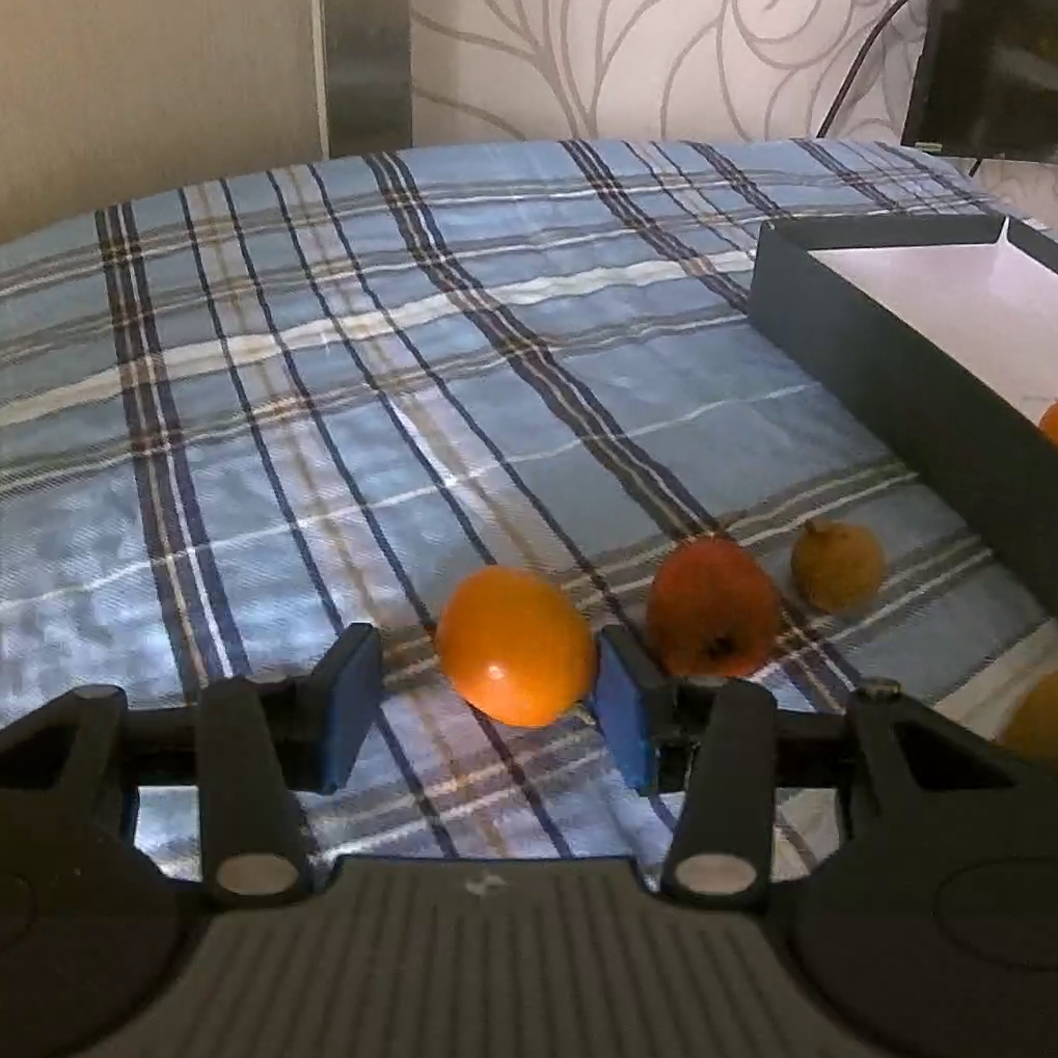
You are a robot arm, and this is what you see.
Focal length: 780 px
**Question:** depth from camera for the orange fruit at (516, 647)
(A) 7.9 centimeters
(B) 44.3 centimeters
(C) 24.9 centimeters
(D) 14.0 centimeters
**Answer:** D

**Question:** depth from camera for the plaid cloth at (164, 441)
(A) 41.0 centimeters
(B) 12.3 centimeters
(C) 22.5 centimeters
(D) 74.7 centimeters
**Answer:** C

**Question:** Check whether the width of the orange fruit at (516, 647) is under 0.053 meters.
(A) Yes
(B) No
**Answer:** A

